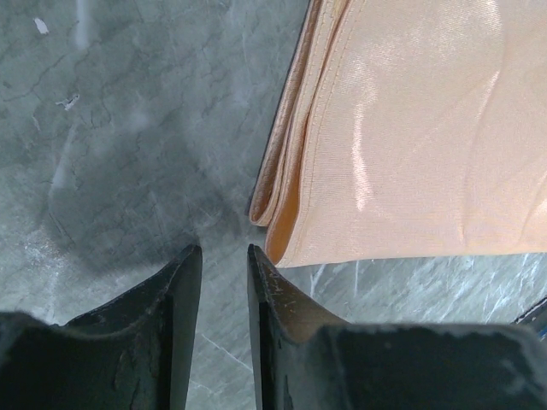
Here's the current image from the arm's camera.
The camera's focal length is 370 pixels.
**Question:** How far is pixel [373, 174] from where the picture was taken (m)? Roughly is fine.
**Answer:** 0.18

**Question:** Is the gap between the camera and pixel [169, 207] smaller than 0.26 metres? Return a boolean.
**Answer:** true

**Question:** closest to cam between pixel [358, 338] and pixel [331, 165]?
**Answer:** pixel [358, 338]

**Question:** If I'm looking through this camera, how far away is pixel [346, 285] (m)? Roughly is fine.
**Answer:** 0.21

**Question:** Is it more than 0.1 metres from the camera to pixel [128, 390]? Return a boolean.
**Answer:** false

